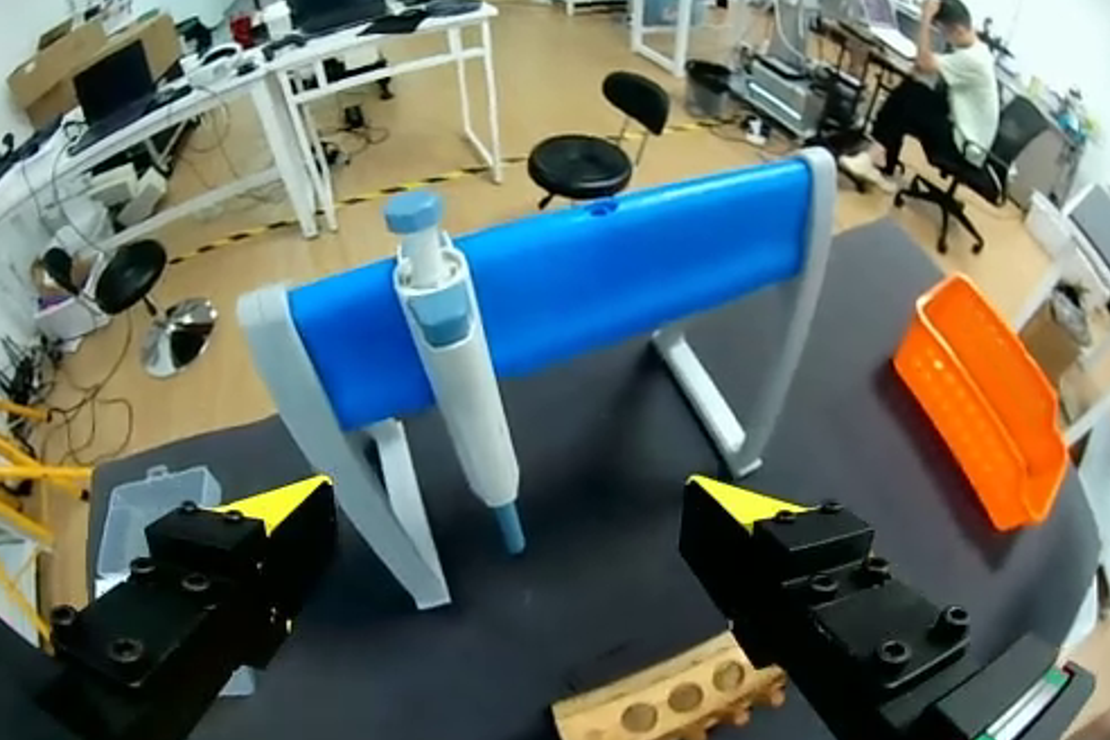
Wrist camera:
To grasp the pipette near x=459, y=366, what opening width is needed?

Approx. 2.3 cm

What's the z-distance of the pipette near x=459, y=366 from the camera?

Approx. 16.1 cm

